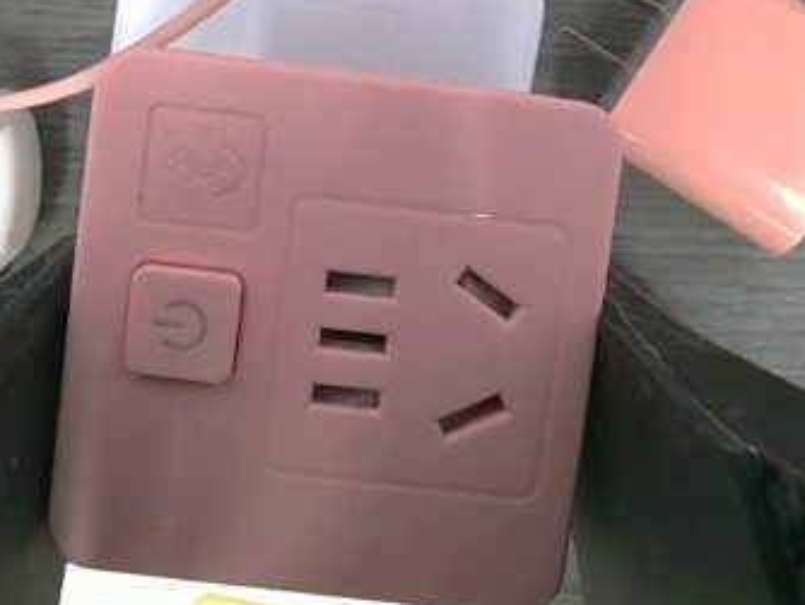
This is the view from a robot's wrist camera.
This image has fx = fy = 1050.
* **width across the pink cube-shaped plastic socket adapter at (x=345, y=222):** 2.2 inches
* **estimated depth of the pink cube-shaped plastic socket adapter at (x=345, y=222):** 4.4 inches
